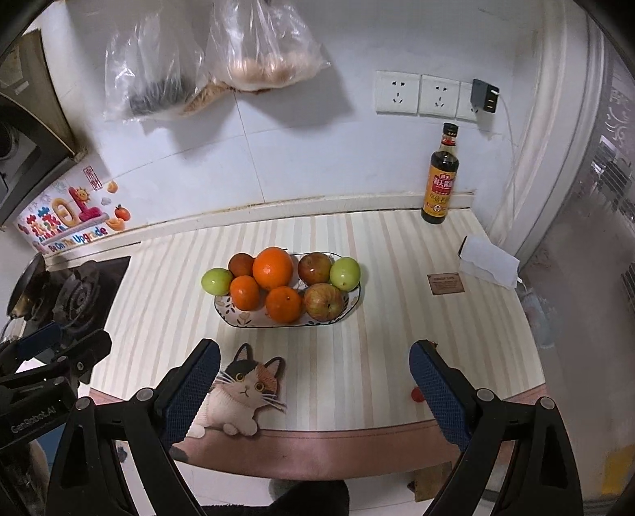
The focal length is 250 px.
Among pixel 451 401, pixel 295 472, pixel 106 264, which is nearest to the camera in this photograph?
pixel 451 401

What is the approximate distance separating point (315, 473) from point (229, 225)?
1.952ft

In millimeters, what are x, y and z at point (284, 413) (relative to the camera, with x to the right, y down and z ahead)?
(-52, 245, 340)

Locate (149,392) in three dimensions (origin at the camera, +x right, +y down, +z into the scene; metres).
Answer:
(-0.058, 0.045, 0.063)

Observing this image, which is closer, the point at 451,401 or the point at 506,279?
the point at 451,401

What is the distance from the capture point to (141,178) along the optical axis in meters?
0.508

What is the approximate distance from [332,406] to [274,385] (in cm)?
10.2

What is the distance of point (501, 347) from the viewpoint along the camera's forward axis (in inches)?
14.19

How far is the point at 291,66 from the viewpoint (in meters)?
0.287

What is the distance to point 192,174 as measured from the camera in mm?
524

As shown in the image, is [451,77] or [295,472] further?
[451,77]

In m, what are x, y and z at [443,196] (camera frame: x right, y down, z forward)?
(0.283, -0.142, 0.507)

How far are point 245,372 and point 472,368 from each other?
0.400 metres

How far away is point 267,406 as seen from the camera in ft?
1.148

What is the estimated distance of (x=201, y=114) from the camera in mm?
414

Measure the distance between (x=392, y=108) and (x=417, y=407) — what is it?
0.543 m

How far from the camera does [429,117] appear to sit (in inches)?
17.07

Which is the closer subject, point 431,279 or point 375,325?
point 375,325

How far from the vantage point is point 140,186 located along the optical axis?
52.5cm

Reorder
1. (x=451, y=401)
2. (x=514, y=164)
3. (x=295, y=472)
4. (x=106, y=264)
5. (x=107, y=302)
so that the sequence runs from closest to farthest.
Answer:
(x=451, y=401) → (x=295, y=472) → (x=514, y=164) → (x=107, y=302) → (x=106, y=264)

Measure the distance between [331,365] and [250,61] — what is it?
487 millimetres

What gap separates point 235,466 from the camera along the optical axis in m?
0.280

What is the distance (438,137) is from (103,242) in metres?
1.049
